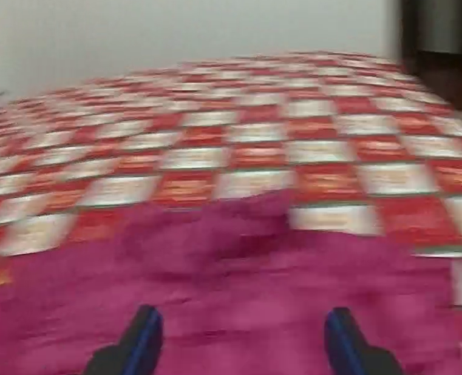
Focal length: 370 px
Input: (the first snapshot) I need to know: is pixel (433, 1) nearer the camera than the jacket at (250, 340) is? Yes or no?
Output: No
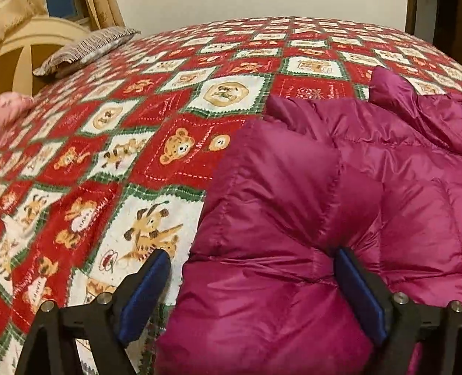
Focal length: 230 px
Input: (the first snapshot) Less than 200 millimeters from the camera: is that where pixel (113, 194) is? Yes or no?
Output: No
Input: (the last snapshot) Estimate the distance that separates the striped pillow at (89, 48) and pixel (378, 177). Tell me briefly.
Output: About 1250 millimeters.
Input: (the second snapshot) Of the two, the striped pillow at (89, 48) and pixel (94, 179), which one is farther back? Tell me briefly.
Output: The striped pillow at (89, 48) is the more distant one.
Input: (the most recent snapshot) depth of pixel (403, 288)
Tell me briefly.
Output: Pixel (403, 288) sits about 73 millimeters away.
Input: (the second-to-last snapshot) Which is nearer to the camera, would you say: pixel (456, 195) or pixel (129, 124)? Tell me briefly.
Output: Pretty sure it's pixel (456, 195).
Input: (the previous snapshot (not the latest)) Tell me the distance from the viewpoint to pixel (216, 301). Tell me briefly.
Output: 310 millimeters, roughly.
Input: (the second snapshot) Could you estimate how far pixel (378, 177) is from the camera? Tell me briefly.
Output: The depth is 107 millimeters.
